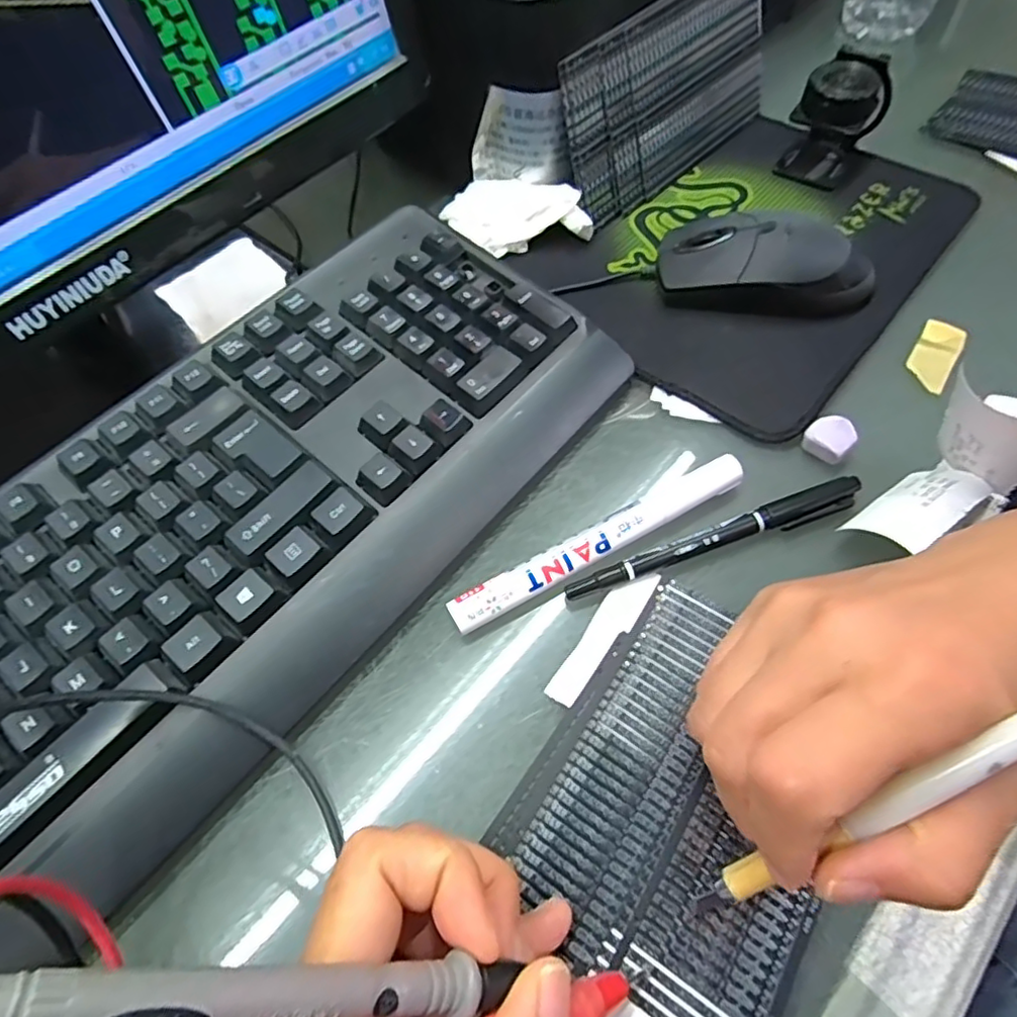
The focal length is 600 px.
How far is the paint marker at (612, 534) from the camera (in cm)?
26.1
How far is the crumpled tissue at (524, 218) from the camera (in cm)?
35.9
